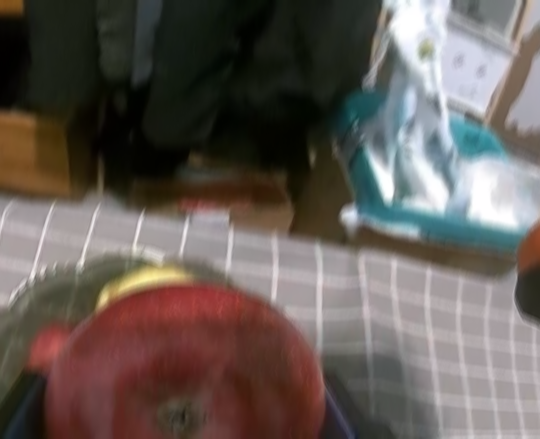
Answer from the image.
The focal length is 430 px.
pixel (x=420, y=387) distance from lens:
13.0 inches
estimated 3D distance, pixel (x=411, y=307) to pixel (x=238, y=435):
13.5 inches
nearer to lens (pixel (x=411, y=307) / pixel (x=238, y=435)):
Pixel (x=238, y=435)
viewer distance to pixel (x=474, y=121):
31.8 inches
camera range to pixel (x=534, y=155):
70.5 inches
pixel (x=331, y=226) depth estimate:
25.1 inches
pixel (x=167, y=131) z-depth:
21.1 inches
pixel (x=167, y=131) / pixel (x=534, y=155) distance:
75.6 inches
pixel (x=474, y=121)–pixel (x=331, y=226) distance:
17.3 inches
